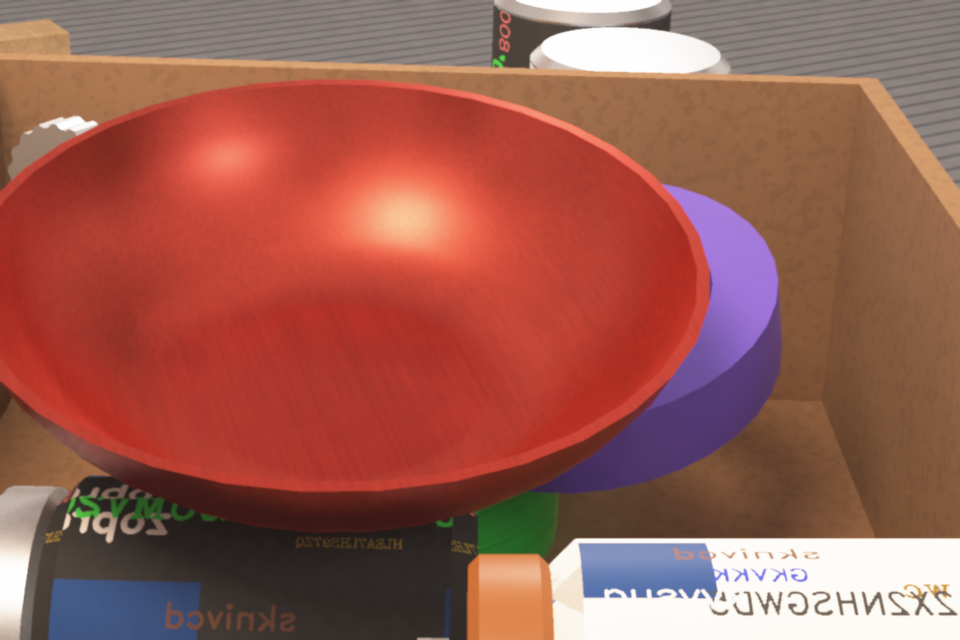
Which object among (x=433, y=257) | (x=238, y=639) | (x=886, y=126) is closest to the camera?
(x=238, y=639)

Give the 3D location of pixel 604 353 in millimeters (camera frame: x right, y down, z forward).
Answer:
(31, 8, 437)

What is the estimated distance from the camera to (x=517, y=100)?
592 millimetres

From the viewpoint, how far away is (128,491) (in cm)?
41.4

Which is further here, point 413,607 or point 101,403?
point 101,403

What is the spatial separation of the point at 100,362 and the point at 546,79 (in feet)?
0.700

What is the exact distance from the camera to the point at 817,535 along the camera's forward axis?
0.550 meters

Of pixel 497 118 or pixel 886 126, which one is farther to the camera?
pixel 886 126

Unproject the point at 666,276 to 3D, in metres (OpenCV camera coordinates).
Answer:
(0.045, -0.011, 0.434)

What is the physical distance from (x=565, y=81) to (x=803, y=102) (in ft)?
0.261

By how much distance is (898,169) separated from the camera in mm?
534

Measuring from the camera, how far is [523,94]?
23.28 inches

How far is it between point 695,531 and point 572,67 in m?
0.181

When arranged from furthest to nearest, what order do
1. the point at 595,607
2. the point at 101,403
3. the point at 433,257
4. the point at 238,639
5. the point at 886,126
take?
the point at 886,126, the point at 433,257, the point at 101,403, the point at 238,639, the point at 595,607

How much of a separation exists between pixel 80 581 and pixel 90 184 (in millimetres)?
114

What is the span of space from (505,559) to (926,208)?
8.89 inches

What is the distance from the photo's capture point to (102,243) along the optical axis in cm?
45.6

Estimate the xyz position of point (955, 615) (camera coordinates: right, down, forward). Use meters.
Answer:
(0.081, 0.050, 0.304)

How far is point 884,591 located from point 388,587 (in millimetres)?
125

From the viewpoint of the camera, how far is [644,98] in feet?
1.942

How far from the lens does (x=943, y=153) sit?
3.453 meters

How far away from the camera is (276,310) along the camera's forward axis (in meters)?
0.467

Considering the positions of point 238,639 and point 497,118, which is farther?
point 497,118
